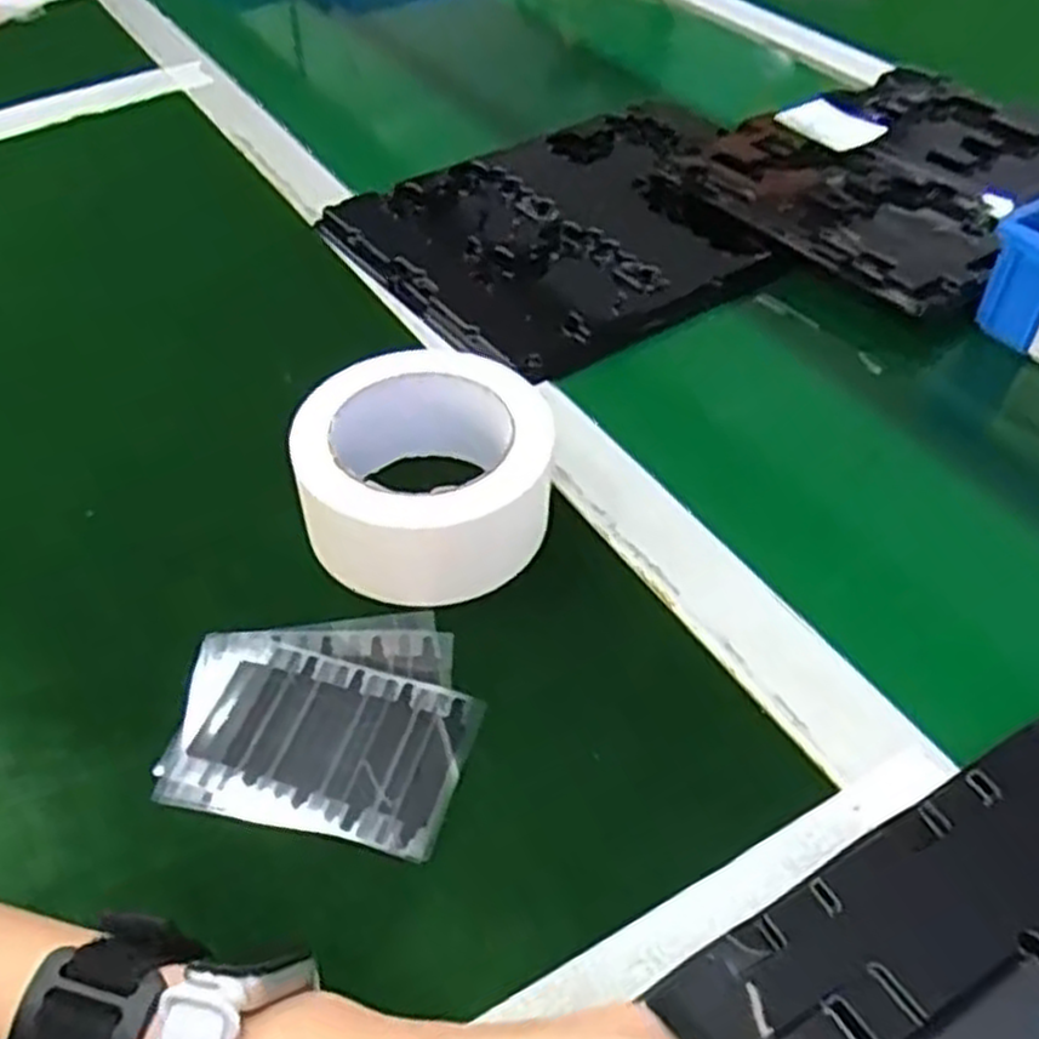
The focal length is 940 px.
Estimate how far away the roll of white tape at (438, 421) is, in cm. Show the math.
Endpoints: (288, 454), (555, 454)
Physical size ≈ 12.1 cm
Size in pixels = 555 − 288 = 267 px
Distance from the camera = focal length × physical size / size in pixels = 940 × 12.1 / 267 = 42.6 cm
